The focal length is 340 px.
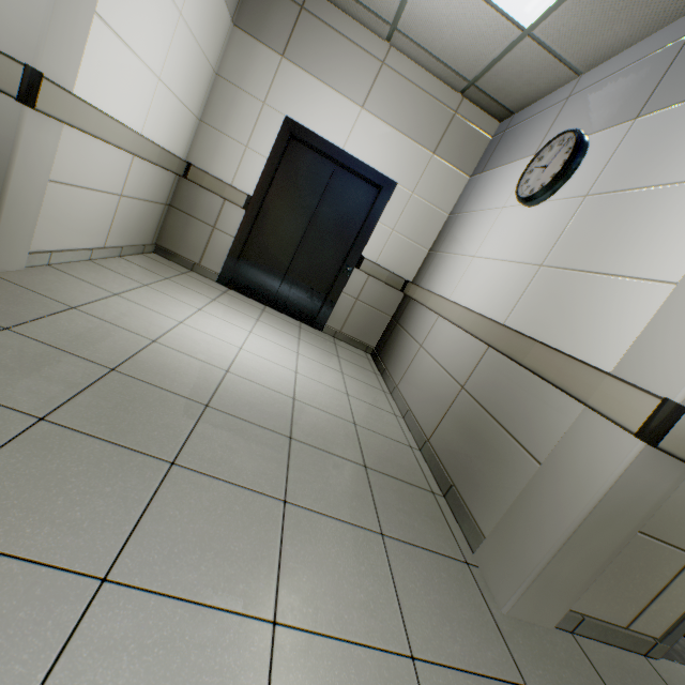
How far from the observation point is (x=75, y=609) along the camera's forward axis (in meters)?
0.85

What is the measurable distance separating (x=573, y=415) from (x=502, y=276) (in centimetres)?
138

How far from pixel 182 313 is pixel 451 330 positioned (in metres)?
2.35

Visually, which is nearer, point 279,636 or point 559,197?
point 279,636

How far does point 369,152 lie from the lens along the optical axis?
4.11m

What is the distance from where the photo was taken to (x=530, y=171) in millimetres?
2877

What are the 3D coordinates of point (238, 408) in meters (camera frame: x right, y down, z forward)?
(-0.61, 0.39, 2.01)

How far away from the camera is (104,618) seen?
0.86 meters

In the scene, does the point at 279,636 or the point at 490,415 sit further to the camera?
the point at 490,415

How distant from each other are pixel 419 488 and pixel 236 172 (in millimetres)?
3884

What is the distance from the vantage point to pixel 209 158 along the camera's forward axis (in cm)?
397

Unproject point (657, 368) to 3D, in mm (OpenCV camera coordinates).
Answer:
(1274, 106, 1384)

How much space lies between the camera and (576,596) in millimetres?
1549

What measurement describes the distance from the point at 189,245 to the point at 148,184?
0.91 m

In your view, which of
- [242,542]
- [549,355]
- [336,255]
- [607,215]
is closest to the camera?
[242,542]

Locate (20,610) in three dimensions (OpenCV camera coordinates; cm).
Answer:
(-75, 63, 80)

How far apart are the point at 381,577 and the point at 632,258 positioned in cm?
193

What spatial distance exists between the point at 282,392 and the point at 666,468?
2.06 meters

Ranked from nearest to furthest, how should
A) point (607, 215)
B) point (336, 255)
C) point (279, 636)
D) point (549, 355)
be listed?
point (279, 636), point (549, 355), point (607, 215), point (336, 255)

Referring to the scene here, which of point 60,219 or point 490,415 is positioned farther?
point 60,219

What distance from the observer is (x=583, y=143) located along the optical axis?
2.42 metres

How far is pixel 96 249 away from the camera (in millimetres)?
3012

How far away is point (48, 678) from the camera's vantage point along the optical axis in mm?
728
